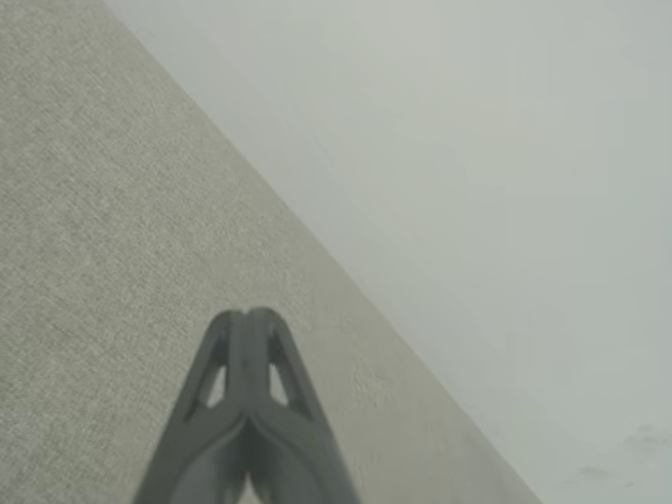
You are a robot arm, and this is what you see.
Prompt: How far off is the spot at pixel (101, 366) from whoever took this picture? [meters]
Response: 0.211

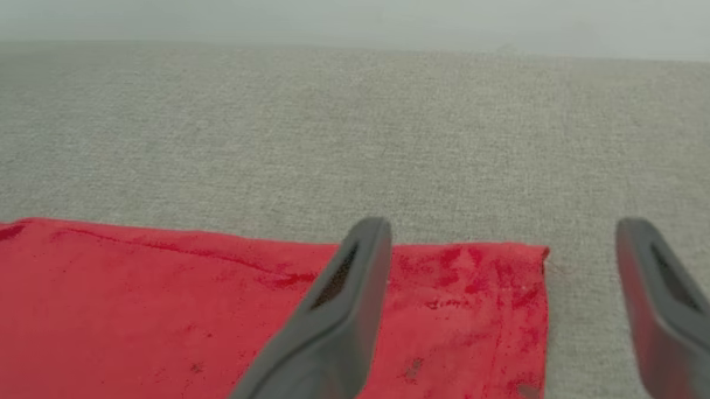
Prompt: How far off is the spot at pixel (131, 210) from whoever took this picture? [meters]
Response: 0.283

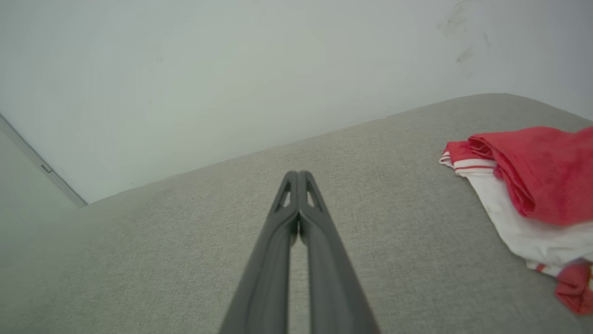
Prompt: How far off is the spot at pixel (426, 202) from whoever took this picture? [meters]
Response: 0.234

